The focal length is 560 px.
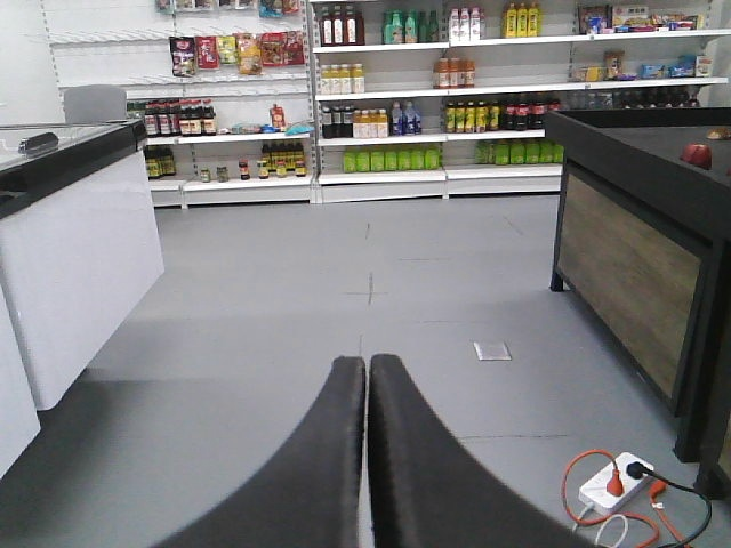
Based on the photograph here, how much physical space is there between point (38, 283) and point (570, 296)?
1.974 m

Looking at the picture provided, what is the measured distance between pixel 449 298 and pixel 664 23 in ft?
8.783

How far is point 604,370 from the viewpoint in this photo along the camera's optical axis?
186.0 centimetres

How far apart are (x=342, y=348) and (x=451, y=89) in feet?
7.865

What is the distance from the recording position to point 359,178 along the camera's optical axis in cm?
398.0

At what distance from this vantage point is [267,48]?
398.9cm

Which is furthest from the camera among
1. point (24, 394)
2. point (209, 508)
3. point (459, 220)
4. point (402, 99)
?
point (402, 99)

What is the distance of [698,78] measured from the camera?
3.785 metres

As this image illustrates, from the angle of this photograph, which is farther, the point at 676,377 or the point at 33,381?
the point at 676,377

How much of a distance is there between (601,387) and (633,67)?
3034 millimetres

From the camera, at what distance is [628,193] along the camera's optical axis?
1.691 meters

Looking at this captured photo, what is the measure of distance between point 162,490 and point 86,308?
0.499 m

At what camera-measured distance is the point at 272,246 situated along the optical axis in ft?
10.398

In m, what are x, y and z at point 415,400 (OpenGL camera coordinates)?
(0.009, -0.025, -0.097)

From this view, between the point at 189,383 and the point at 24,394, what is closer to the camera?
the point at 24,394

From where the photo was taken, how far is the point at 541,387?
1.782 metres

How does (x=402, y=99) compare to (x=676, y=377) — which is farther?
(x=402, y=99)

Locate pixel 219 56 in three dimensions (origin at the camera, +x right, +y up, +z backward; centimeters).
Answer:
(-99.9, 140.7, -399.9)

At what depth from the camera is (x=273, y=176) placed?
4.073m

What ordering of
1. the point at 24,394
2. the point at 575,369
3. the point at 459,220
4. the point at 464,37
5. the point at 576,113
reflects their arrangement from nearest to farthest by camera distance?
1. the point at 24,394
2. the point at 575,369
3. the point at 576,113
4. the point at 459,220
5. the point at 464,37

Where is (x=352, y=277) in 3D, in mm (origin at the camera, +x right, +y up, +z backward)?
(-47, -104, -2700)

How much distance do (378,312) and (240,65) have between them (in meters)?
2.482

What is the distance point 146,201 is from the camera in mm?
1821
